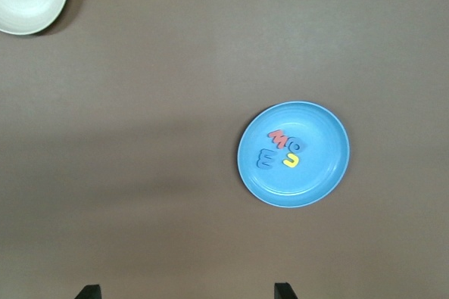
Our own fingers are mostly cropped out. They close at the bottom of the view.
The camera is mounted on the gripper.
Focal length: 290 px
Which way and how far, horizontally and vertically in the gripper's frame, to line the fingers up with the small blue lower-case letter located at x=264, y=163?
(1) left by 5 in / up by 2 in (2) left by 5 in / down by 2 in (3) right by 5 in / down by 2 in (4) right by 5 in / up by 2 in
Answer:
(4) right by 5 in / up by 2 in
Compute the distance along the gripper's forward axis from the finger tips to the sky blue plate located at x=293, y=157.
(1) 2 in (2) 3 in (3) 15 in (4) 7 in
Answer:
(3) 15 in
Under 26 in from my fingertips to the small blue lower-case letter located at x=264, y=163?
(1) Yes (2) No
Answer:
(1) Yes
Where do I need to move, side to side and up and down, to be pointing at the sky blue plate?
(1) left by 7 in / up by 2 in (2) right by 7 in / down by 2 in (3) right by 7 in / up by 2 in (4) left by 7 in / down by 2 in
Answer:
(3) right by 7 in / up by 2 in
